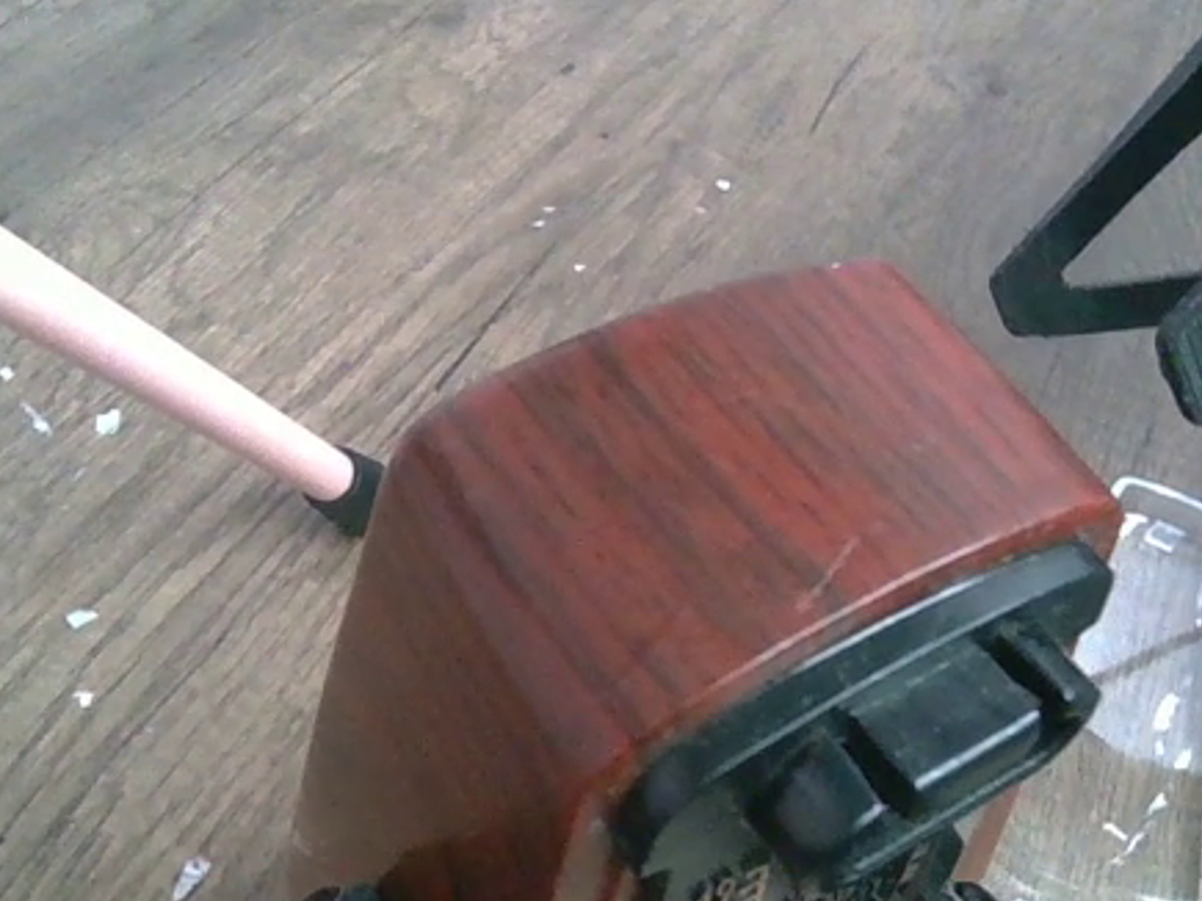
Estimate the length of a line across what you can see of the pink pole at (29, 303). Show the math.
Actual size ~ 1.2 cm
Opposite edges: (14, 327), (56, 263)
Size in pixels = sqrt((56 - 14)**2 + (327 - 263)**2) = 77 px
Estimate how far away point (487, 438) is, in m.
0.074
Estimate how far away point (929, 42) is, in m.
0.456
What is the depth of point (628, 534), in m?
0.070
